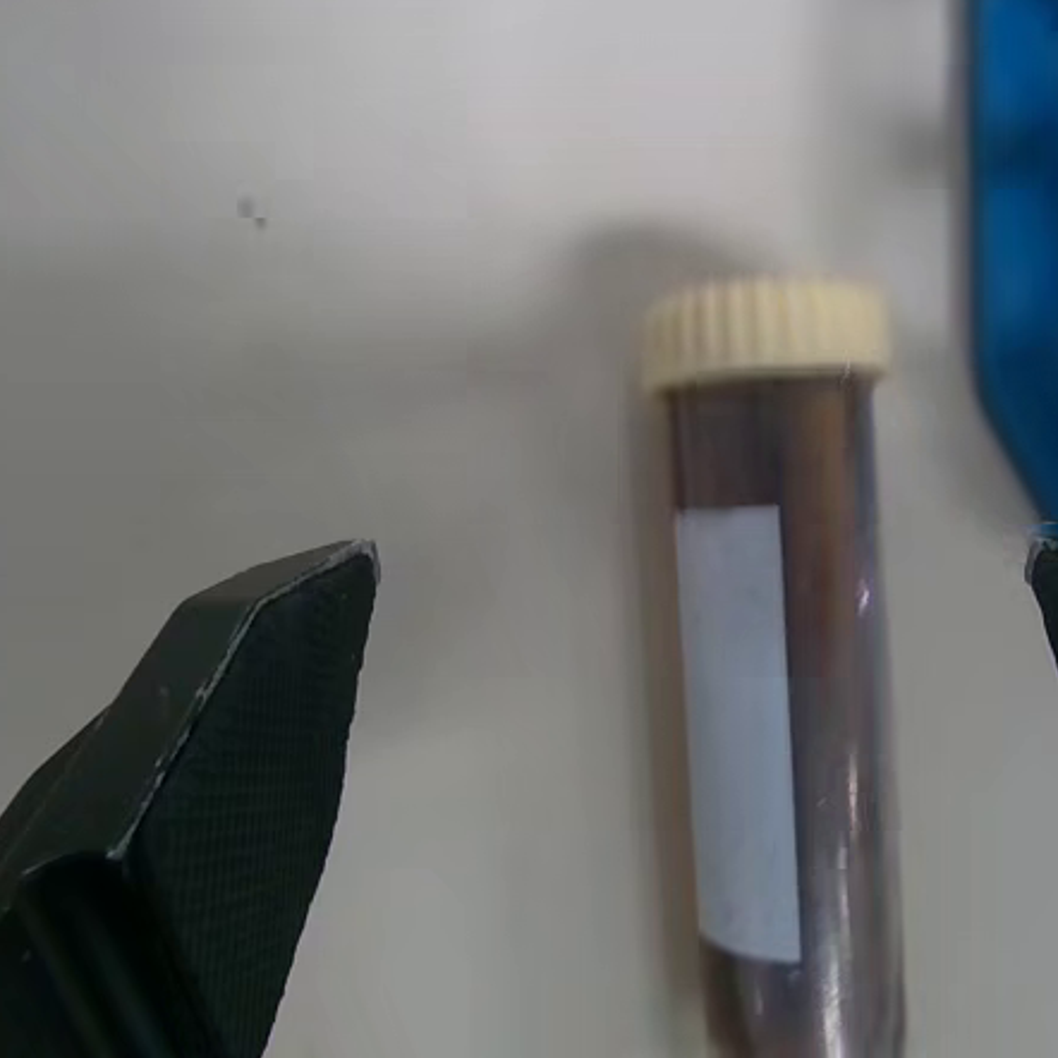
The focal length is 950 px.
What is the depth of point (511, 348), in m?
0.147
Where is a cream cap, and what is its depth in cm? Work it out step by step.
Pixel: (767, 333)
Edges: (644, 339), (885, 323)
Apparent span = sqrt((885 - 644)^2 + (339 - 323)^2) = 242 px
True span: about 3.5 cm
Distance from the camera = focal length * true span / apparent span = 950 * 3.5 / 242 = 13.7 cm
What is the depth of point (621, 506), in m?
0.150
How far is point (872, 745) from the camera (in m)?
0.135
